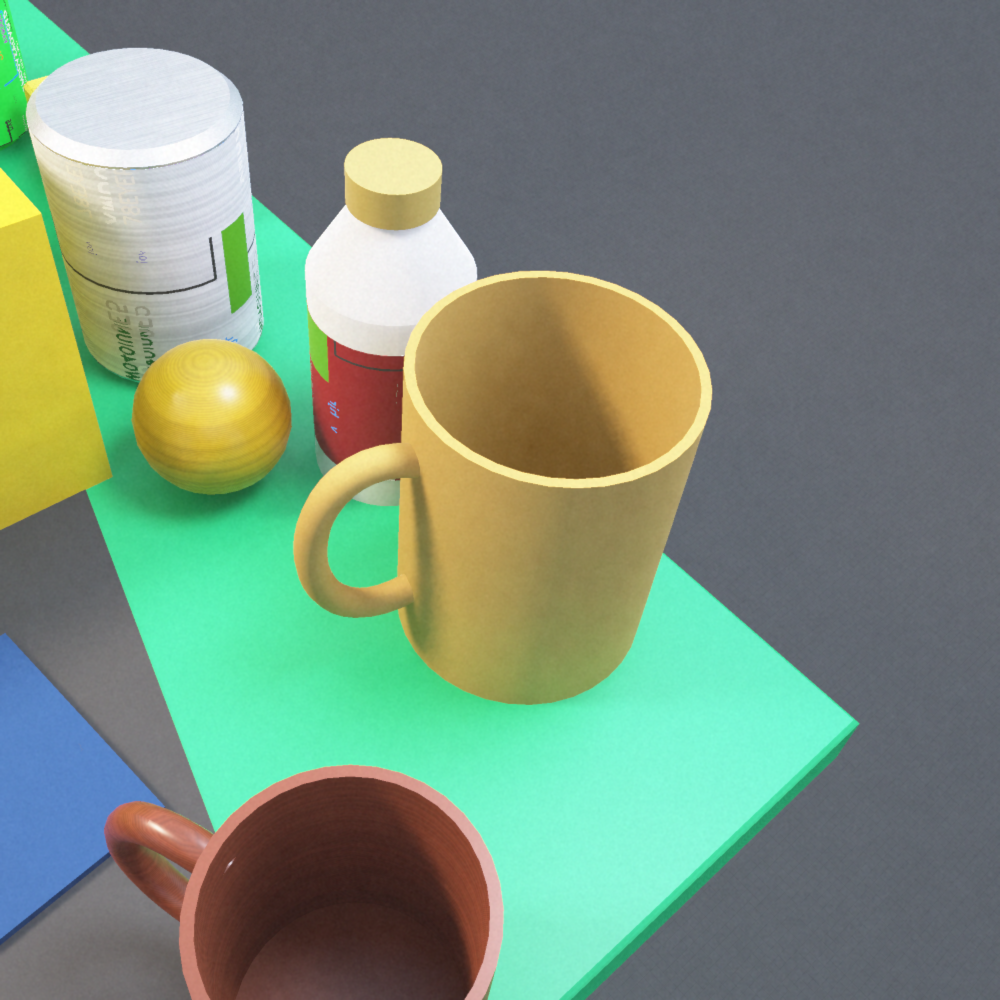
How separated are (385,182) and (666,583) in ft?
0.58

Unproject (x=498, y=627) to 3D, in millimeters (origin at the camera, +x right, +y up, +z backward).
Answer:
(0, -39, -344)

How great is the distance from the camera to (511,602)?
33.3 centimetres

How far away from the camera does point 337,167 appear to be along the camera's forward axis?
1.75 metres

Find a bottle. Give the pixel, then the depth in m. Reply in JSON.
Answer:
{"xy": [376, 298], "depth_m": 0.355}

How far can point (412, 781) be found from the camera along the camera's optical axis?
26.4cm

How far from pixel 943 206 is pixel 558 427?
5.429 ft

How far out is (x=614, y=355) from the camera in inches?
14.22

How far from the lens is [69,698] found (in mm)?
364

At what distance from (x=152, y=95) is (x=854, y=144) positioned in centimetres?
175.4

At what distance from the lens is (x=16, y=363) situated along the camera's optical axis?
14.26 inches

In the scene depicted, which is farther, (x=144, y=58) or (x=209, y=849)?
(x=144, y=58)

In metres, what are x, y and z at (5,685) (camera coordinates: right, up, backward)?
(-0.160, -0.060, -0.362)

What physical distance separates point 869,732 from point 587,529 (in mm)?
980

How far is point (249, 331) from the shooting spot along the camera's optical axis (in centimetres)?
46.0

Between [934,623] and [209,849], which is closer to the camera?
[209,849]

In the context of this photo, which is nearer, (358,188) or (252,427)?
(358,188)

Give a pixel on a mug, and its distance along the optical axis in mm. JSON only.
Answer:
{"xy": [323, 890], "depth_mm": 315}

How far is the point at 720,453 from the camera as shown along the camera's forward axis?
142.4 cm
